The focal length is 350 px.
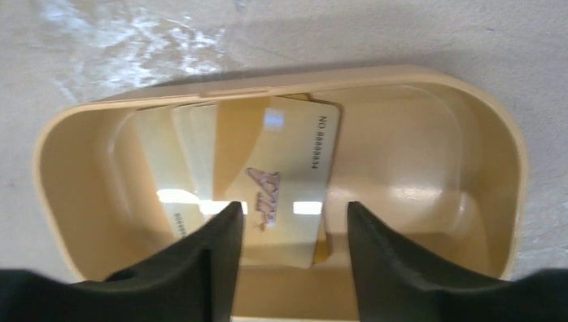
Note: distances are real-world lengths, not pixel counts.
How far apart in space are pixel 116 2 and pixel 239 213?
11.1cm

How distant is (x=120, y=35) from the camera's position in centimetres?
16.6

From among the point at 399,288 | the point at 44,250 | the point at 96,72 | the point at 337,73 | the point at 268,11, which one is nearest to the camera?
the point at 399,288

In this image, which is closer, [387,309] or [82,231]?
[387,309]

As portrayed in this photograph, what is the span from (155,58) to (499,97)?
0.501 ft

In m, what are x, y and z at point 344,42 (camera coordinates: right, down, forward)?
(0.026, -0.049, 0.149)

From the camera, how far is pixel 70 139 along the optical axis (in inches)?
6.08

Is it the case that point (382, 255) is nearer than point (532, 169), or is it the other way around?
point (382, 255)

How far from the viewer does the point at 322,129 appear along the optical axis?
15.4 centimetres

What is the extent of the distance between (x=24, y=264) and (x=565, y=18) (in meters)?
0.320

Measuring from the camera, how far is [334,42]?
150mm

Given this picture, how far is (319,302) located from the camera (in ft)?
0.513

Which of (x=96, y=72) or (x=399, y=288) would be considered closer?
(x=399, y=288)

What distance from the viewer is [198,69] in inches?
6.50

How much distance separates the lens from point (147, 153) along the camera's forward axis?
0.184 meters

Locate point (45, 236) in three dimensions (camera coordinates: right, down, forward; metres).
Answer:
(-0.148, 0.047, 0.222)

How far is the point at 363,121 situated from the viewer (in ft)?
0.510

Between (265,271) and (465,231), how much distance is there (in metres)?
0.098

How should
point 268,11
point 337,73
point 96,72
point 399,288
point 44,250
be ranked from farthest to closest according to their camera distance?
point 44,250, point 96,72, point 268,11, point 337,73, point 399,288

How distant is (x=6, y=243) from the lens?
23.0 cm

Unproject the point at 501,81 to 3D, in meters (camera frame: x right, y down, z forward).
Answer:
(0.090, -0.033, 0.142)

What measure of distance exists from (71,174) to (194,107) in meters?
0.063

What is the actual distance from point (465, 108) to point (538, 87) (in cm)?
3.1
